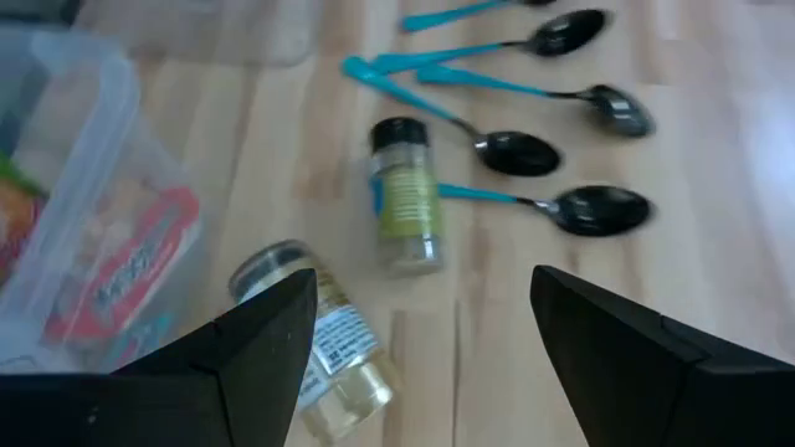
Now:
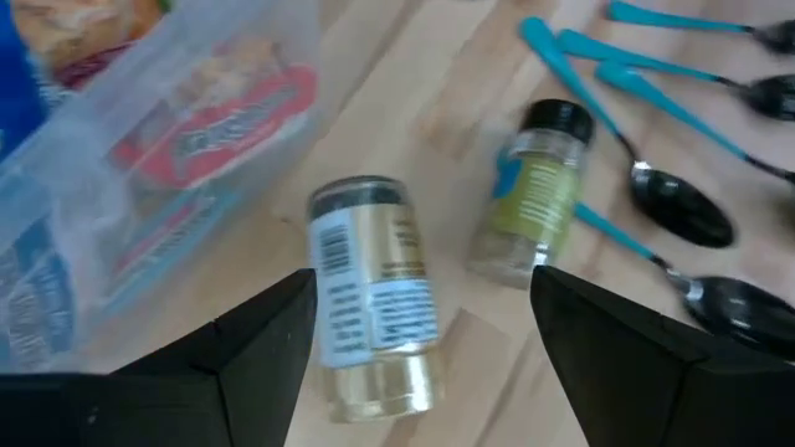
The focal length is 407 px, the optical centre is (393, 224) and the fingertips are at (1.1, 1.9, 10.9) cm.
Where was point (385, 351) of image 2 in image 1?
[337, 374]
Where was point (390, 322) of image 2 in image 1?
[331, 350]
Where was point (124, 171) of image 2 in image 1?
[60, 344]
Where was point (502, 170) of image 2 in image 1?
[374, 189]
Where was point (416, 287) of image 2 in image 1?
[342, 314]
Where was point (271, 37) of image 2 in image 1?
[138, 176]
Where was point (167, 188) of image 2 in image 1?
[102, 339]
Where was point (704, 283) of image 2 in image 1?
[558, 200]
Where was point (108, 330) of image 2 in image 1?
out of view
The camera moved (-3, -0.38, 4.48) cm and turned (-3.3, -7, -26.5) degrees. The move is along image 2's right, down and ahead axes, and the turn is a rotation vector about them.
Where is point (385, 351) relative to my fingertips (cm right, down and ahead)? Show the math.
Match in image 1: (337, 374)
Lens distortion: small
Corrected for the turn = (337, 374) rotated by (3.3, 7, 26.5) degrees = (332, 318)
Shift in x = 332 - 385 = -53 px
Pixels from centre = 332 - 393 = -61 px
Depth = (focal length × move right - pixels from centre × move ahead) / shift = (407 × (-3) - (-61) × 4.48) / (-53) = (-1221 - (-273.28)) / (-53) = -947.72 / (-53) = 17.9 cm
Right of the camera = (x - centre x) × depth / focal length = (385 - 393) × 17.9 / 407 = -0.4 cm
Down from the camera = (y - centre y) × depth / focal length = (351 - 224) × 17.9 / 407 = 5.6 cm
Offset = (right, down, depth) - fingertips = (-0.4, 5.6, 17.9) - (1.1, 1.9, 10.9) = (-1.5, 3.7, 7.0) cm
If I closed now, would that point be between the fingertips? no
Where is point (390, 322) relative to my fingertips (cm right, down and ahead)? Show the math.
Match in image 1: (331, 350)
Lens distortion: small
Corrected for the turn = (331, 350) rotated by (3.3, 7, 26.5) degrees = (337, 295)
Shift in x = 337 - 390 = -53 px
Pixels from centre = 337 - 393 = -56 px
Depth = (focal length × move right - pixels from centre × move ahead) / shift = (407 × (-3) - (-56) × 4.48) / (-53) = (-1221 - (-250.88)) / (-53) = -970.12 / (-53) = 18.3 cm
Right of the camera = (x - centre x) × depth / focal length = (390 - 393) × 18.3 / 407 = -0.1 cm
Down from the camera = (y - centre y) × depth / focal length = (322 - 224) × 18.3 / 407 = 4.4 cm
Offset = (right, down, depth) - fingertips = (-0.1, 4.4, 18.3) - (1.1, 1.9, 10.9) = (-1.2, 2.5, 7.4) cm
If I closed now, would that point be between the fingertips? no
